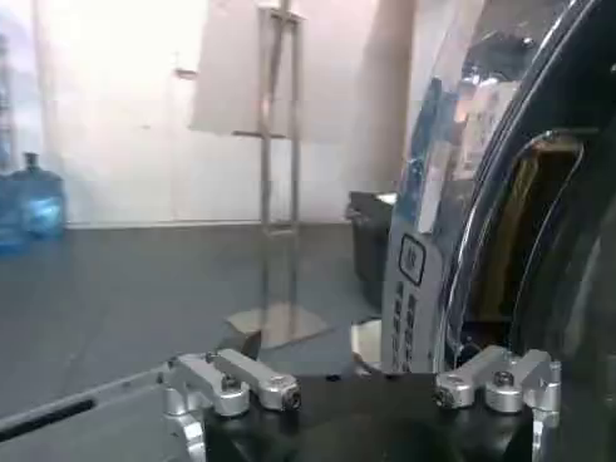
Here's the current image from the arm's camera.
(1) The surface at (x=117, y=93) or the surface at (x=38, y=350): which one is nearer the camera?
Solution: The surface at (x=38, y=350) sits closer.
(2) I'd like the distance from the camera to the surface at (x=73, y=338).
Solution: 1.34 metres.
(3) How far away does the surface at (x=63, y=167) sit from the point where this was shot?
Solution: Depth: 2.79 metres.
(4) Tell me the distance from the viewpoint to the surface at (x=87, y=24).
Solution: About 2.66 metres from the camera.
